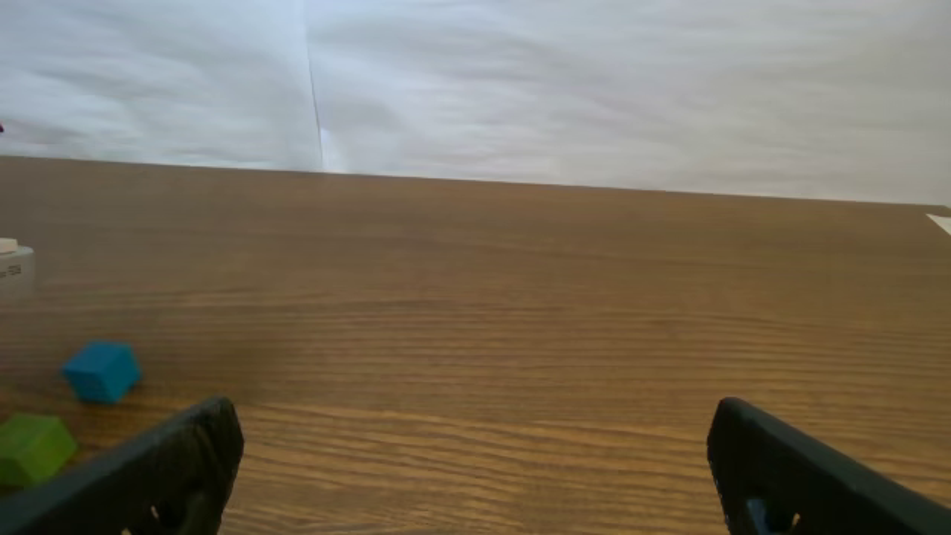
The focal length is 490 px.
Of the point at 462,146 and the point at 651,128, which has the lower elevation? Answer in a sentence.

It's the point at 462,146.

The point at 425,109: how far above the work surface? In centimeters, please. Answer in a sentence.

It's 8.9 centimetres up.

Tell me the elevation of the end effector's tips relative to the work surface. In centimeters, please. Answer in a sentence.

The drop is 16.8 centimetres.

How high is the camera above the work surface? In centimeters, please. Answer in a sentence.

It's 24.8 centimetres up.

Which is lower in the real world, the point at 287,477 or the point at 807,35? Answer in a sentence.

The point at 287,477 is lower.

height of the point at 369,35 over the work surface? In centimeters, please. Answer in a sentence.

Its height is 16.9 centimetres.

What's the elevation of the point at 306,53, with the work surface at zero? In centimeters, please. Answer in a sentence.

Its height is 14.7 centimetres.

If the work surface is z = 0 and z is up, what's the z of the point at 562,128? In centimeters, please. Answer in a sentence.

Its height is 7.4 centimetres.

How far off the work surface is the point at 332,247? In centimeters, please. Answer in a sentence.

It's 0.0 centimetres up.

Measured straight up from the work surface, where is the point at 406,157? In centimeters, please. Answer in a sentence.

Its height is 2.5 centimetres.

